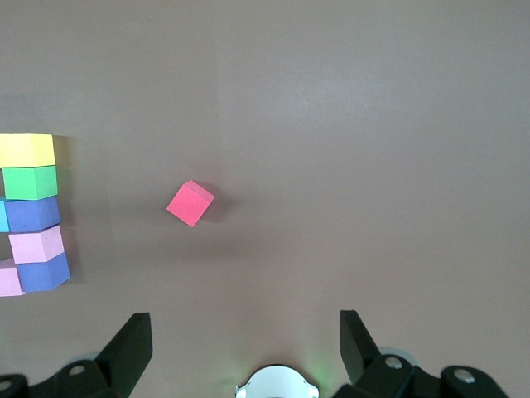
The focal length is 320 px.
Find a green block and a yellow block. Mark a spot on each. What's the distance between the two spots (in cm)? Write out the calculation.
Green block: at (25, 182), depth: about 59.3 cm
Yellow block: at (21, 149), depth: about 58.1 cm
Gap across the image: about 6.0 cm
Depth gap = 59.3 - 58.1 = 1.2 cm
Straight-line distance = sqrt(gap across the image^2 + depth gap^2) = sqrt(6.0^2 + 1.2^2) = 6.1 cm
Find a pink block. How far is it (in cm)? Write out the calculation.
Pixel: (192, 199)
Edge pixels: (179, 217), (201, 187)
Size in the image = sqrt((201 - 179)^2 + (217 - 187)^2) = 37 px
Actual size: about 7.2 cm
Depth = focal length * actual size / size in the image = 320 * 7.2 / 37 = 62.3 cm
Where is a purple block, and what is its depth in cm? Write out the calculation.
Pixel: (28, 215)
Edge pixels: (31, 201), (34, 231)
Size in the image = sqrt((34 - 31)^2 + (231 - 201)^2) = 30 px
Actual size: about 5.8 cm
Depth = focal length * actual size / size in the image = 320 * 5.8 / 30 = 61.9 cm
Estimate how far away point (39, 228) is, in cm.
61.4
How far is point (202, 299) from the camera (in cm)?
70.0
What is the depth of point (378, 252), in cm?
67.4
